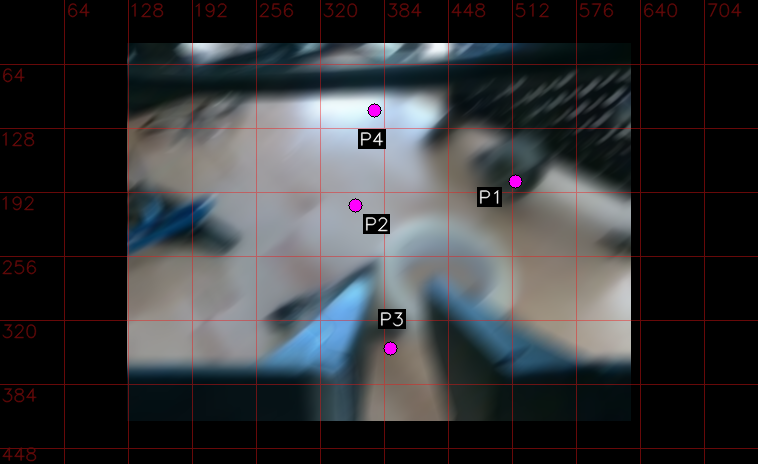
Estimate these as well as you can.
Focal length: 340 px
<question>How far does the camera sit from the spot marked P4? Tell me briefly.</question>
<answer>Roughly 20.8 inches.</answer>
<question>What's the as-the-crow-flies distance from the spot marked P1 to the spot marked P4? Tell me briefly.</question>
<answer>About 10.8 inches apart.</answer>
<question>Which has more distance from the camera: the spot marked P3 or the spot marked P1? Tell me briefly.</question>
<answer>The spot marked P1, by depth.</answer>
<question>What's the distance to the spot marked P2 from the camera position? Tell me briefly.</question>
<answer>Roughly 15.2 inches.</answer>
